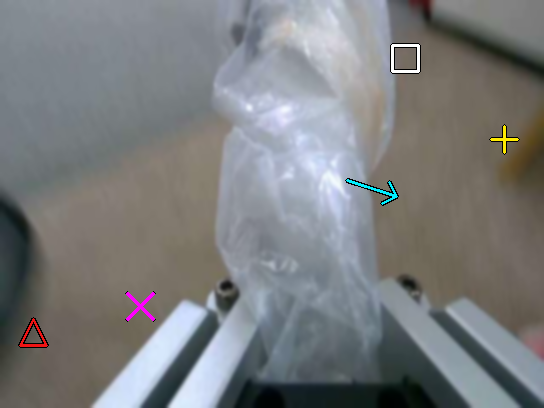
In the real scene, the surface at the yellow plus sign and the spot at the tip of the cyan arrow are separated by 0.383 m, point to point.
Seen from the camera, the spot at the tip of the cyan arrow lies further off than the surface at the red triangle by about 0.176 m.
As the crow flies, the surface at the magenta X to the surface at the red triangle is 0.143 m.
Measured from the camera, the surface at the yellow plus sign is 0.684 m away.
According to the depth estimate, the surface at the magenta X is 0.402 m from the camera.
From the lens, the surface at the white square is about 0.904 m away.
